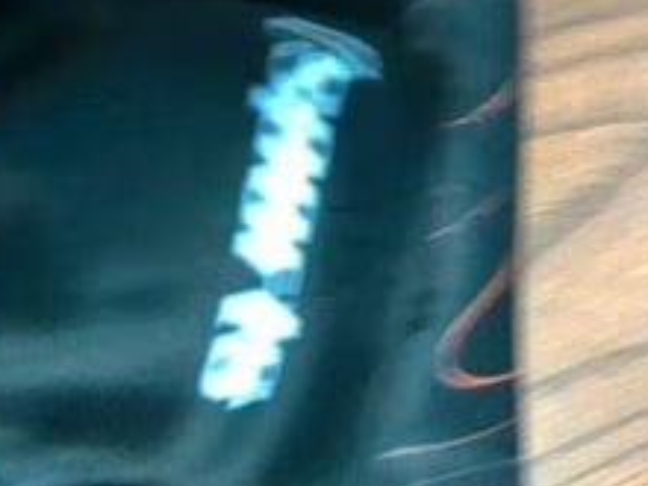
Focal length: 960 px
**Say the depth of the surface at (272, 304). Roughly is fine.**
roughly 15 centimeters

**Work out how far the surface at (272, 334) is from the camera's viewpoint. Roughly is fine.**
roughly 15 centimeters

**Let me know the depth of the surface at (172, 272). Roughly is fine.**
roughly 14 centimeters

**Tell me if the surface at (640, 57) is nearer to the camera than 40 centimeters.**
yep

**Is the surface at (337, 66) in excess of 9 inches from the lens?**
nope

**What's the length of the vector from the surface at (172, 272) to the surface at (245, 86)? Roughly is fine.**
roughly 3 centimeters

